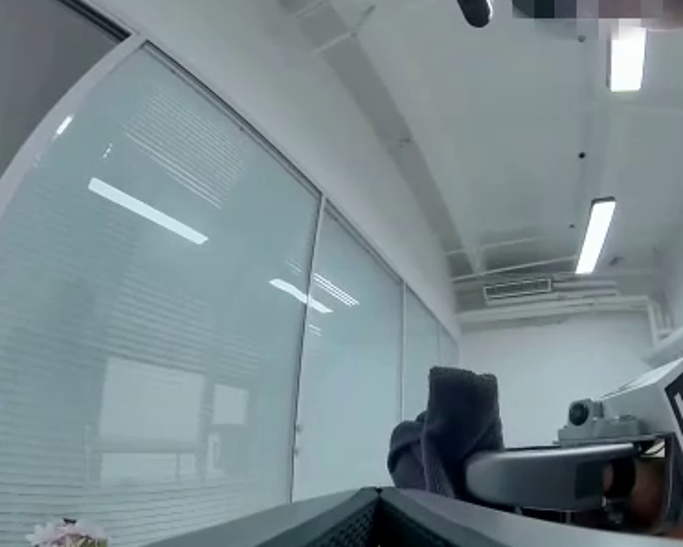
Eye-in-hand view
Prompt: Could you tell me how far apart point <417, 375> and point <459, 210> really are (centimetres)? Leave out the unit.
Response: 169.3

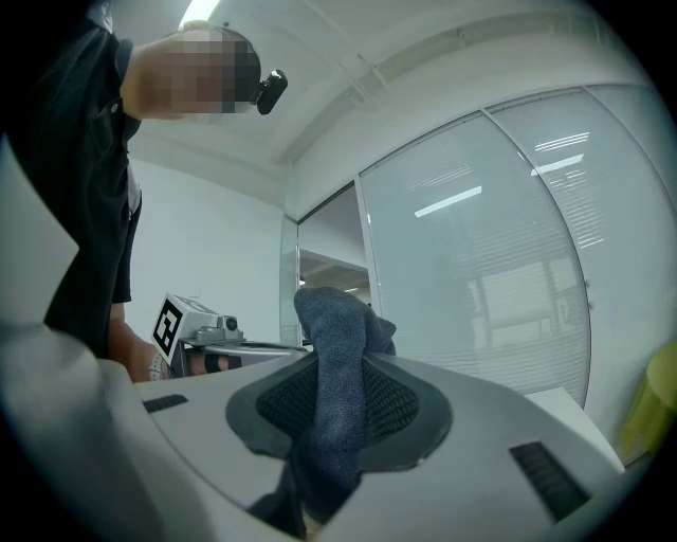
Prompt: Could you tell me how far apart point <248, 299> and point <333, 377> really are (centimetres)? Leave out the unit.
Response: 144.2

